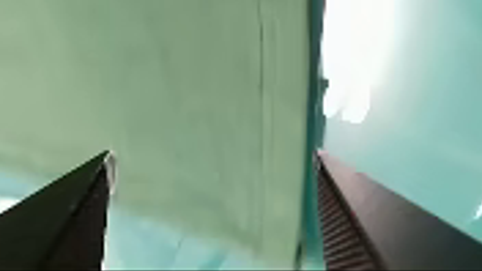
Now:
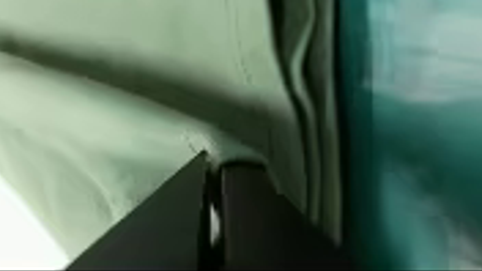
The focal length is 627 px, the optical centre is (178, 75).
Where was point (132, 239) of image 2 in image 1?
on the gripper
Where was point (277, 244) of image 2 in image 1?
on the gripper
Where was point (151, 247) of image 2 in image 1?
on the gripper
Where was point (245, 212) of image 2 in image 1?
on the gripper
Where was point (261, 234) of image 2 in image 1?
on the gripper
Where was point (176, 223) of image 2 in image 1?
on the gripper
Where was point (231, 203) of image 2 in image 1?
on the gripper
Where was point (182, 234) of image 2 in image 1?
on the gripper
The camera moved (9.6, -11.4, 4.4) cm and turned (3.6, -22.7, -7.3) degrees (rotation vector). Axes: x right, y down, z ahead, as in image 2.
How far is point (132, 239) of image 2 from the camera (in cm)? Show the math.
Same point in image 1: it moves with the camera, so can't triangulate
Depth ≈ 11.4 cm
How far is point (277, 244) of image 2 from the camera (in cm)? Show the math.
Same point in image 1: it moves with the camera, so can't triangulate
Depth ≈ 11.2 cm
